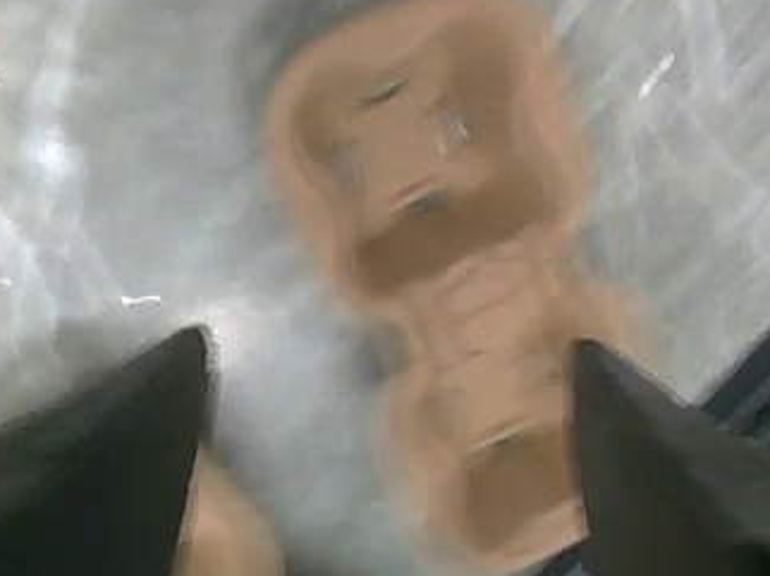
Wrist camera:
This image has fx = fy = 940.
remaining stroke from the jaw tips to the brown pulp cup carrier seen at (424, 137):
6.9in
